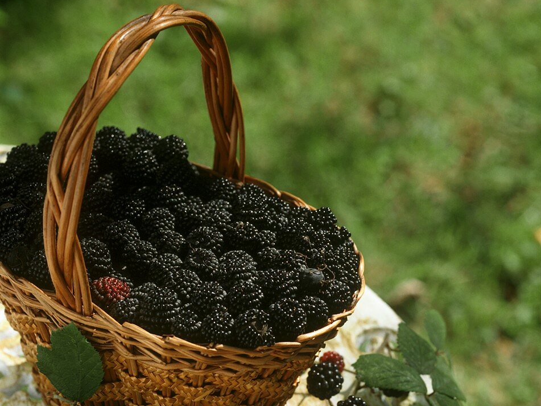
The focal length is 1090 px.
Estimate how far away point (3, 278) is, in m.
0.560
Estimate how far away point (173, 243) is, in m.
0.587
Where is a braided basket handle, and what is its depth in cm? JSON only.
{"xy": [86, 124], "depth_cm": 51.1}
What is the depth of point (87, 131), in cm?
51.2
